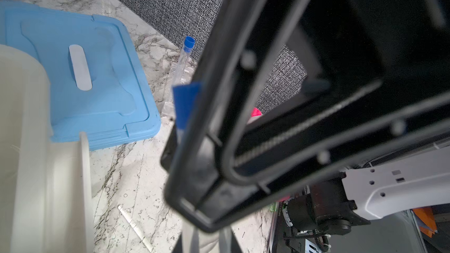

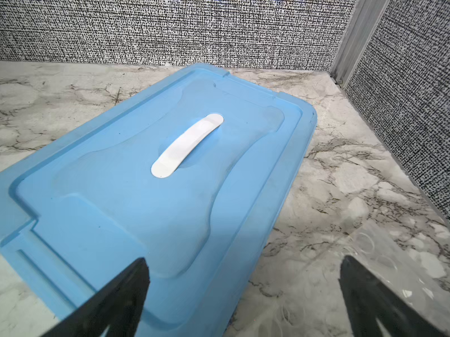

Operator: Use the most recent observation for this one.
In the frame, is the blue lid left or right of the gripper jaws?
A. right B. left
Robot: B
